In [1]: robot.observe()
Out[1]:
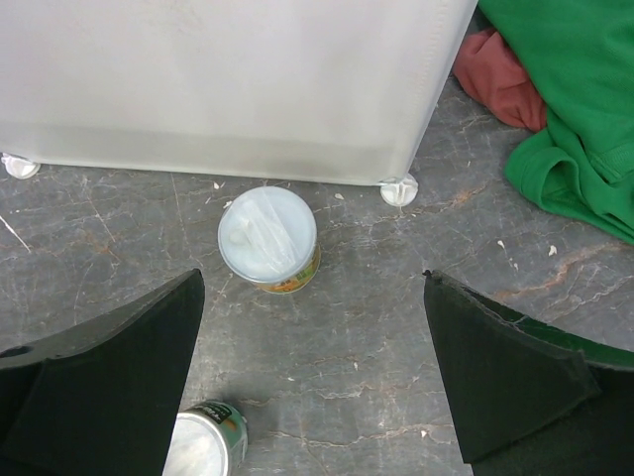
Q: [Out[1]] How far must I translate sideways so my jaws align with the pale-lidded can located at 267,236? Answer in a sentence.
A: To be in line with the pale-lidded can located at 267,236, the fingertips should slide 3.4 cm to the left.
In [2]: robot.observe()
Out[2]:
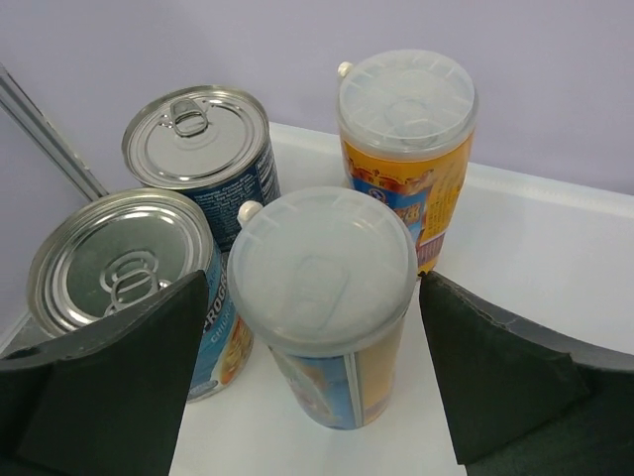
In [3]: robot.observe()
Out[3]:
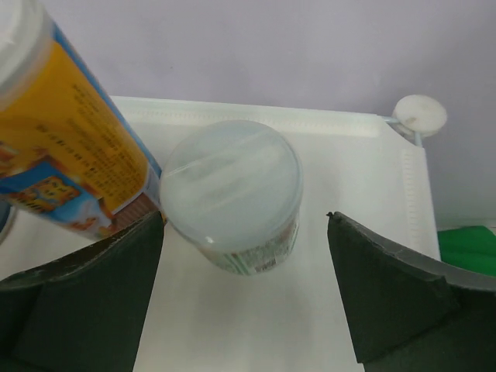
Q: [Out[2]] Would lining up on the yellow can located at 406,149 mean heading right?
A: Yes.
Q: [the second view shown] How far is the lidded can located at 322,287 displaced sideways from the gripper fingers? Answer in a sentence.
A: Taken left-right from the claw, the lidded can located at 322,287 is located 0.4 cm to the right.
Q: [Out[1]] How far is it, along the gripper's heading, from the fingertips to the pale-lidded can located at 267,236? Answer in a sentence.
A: In the gripper's forward direction, the gap from the tips to the pale-lidded can located at 267,236 measures 10.3 cm.
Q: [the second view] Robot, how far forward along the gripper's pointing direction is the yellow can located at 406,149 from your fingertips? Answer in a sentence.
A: Along the tool axis, the yellow can located at 406,149 sits beyond the tool tip by 5.4 cm.
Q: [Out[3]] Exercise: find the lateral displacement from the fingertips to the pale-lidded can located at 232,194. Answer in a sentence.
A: Seen from the wrist camera, the pale-lidded can located at 232,194 is offset from the fingertips by 0.5 cm to the left.
